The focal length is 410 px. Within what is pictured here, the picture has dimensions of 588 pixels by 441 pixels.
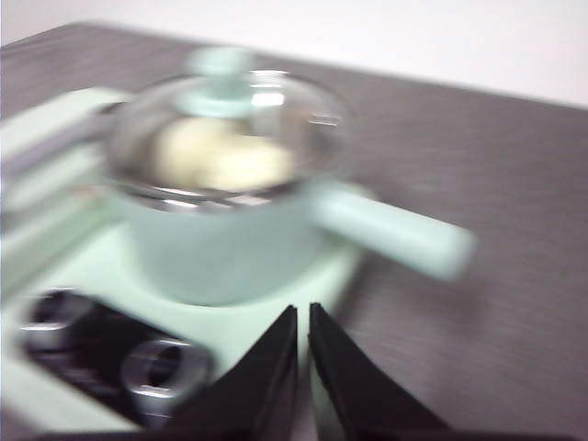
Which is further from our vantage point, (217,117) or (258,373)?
(217,117)

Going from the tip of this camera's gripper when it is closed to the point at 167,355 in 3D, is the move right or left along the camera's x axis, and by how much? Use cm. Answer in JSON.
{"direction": "left", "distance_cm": 7.1}

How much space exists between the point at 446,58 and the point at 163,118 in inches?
19.36

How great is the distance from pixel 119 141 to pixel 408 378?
0.253 meters

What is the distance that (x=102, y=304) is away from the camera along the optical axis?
266 mm

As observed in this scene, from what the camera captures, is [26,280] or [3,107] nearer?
[26,280]

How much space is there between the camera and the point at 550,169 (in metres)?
0.478

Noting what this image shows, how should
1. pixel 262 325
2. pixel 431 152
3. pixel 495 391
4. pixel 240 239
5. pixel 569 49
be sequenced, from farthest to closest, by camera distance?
pixel 569 49
pixel 431 152
pixel 495 391
pixel 262 325
pixel 240 239

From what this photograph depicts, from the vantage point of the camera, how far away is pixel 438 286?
0.349 meters

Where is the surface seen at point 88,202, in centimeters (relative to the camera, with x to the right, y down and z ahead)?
(-15.4, -1.2, 30.3)

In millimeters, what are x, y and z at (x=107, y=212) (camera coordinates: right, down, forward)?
(-148, -5, 319)

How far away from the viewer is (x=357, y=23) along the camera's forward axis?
66.1cm

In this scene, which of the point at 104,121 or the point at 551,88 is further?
the point at 551,88

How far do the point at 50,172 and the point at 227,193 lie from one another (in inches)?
6.35

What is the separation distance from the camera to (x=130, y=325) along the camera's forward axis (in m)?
0.254

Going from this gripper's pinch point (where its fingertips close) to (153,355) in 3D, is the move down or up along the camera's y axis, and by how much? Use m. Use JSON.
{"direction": "down", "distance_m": 0.042}

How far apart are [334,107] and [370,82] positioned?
420mm

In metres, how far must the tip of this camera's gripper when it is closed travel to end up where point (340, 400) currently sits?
0.050

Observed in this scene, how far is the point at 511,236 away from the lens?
394 millimetres

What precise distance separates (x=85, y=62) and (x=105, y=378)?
26.66 inches

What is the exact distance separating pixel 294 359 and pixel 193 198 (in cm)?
13.0

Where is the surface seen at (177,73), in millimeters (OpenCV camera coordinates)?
(-206, -243, 695)

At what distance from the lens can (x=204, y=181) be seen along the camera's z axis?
293mm

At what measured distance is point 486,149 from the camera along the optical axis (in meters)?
0.511

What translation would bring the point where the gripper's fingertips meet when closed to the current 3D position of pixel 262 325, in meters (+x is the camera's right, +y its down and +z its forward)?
(-0.025, 0.036, 0.132)

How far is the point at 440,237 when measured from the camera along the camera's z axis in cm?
21.9

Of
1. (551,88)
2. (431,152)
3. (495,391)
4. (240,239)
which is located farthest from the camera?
(551,88)
